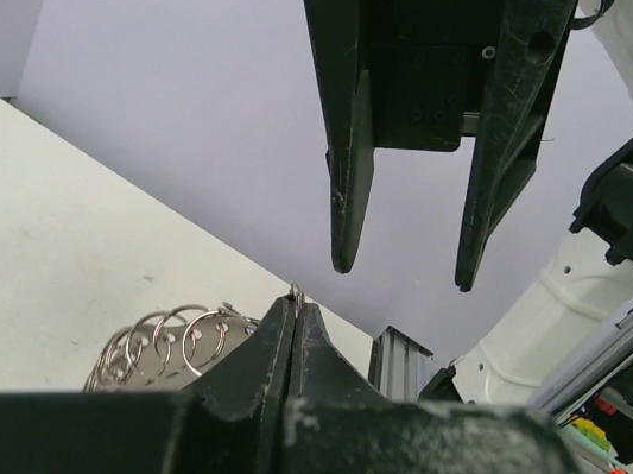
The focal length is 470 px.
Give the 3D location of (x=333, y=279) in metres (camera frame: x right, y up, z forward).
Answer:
(0.028, -0.073, 0.790)

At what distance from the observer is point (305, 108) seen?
2.308 ft

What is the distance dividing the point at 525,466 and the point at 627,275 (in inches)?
16.23

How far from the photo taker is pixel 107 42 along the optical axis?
0.72 meters

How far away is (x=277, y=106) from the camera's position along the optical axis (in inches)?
27.93

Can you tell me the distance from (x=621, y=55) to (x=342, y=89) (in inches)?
9.33

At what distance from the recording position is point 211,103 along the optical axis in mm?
725

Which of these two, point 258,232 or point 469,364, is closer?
point 469,364

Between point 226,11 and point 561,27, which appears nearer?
point 561,27

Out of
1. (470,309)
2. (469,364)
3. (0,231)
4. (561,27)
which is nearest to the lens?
(561,27)

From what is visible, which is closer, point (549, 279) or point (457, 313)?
point (549, 279)

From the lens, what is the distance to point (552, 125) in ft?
2.13

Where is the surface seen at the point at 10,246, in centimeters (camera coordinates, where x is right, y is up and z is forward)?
(-32.6, -1.0, 49.0)

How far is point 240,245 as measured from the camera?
79.6cm

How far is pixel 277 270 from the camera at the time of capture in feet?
2.62

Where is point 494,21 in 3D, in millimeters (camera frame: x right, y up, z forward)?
(62, 75, 165)

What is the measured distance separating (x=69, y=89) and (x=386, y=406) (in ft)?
2.84

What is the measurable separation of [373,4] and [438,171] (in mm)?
555

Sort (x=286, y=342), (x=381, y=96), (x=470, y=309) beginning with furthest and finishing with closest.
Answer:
(x=470, y=309), (x=381, y=96), (x=286, y=342)

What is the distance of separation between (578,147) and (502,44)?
1.957ft

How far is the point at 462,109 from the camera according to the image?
189 mm

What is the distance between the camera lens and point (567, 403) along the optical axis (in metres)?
0.74

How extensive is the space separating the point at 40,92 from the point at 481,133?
82.3 cm
